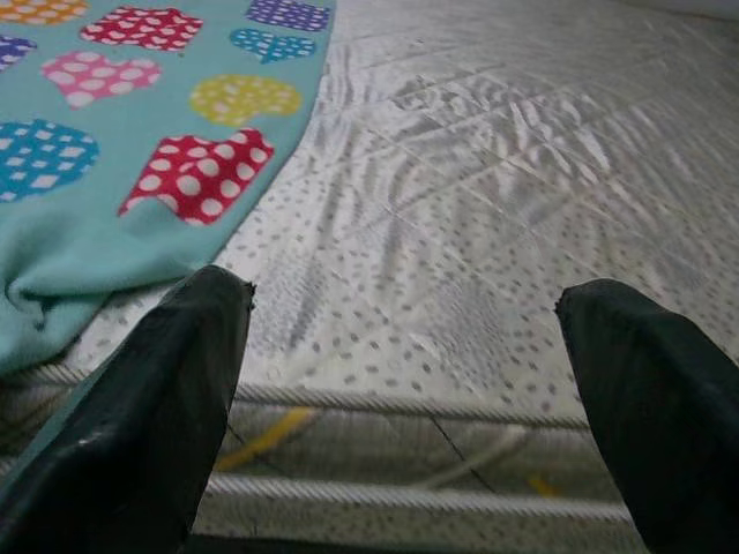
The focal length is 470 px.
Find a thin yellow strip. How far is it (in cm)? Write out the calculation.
Position in the image: (296, 416)
Edge pixels: (223, 470), (310, 409)
Size in the image = √((310 − 223)² + (470 − 409)²) = 106 px
Physical size ≈ 7.1 cm
Distance = focal length × physical size ÷ size in the image = 470 × 7.1 ÷ 106 = 31.5 cm
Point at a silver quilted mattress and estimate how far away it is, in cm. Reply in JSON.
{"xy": [501, 152], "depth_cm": 58.1}
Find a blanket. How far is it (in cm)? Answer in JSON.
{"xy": [152, 114], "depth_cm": 51.6}
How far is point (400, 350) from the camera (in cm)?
34.5
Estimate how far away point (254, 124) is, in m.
0.517
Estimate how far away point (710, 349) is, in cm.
6.9
